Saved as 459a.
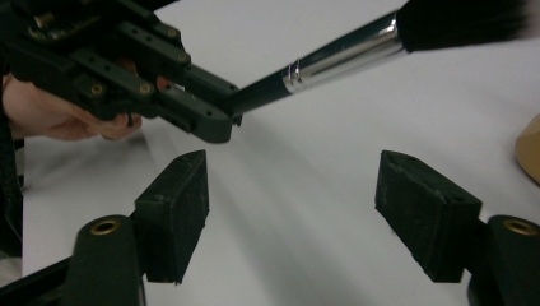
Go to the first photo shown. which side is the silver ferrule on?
right
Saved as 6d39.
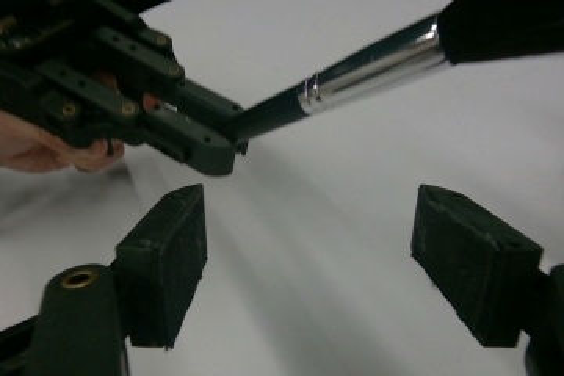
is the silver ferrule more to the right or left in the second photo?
right
